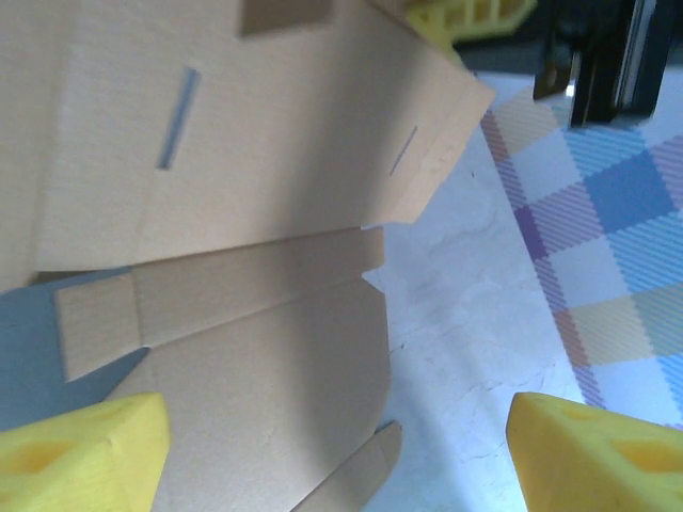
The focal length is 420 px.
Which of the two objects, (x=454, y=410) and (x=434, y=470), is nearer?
(x=434, y=470)

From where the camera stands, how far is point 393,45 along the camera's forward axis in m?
0.22

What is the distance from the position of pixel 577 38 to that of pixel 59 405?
331 millimetres

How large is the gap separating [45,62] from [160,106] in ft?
0.12

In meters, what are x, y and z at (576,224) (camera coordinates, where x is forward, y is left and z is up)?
(0.623, -0.361, 0.049)

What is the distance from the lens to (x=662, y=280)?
54.3 cm

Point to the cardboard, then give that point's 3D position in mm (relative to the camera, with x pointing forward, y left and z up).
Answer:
(247, 140), at (187, 39, 52)

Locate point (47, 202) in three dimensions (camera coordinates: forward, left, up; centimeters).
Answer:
(13.8, 9.6, 1.8)

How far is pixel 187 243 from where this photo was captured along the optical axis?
7.90 inches

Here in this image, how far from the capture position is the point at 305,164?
23.2 cm

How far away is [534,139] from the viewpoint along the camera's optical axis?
26.10 inches

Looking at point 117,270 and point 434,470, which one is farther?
point 434,470

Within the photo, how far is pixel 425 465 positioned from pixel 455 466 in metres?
0.04

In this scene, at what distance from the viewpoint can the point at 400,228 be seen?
47.4 centimetres

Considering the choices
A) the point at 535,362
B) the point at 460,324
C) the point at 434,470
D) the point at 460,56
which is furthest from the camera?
the point at 535,362

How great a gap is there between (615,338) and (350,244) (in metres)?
0.48

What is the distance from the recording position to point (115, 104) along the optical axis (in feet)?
0.44

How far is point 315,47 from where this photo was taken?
0.583 ft
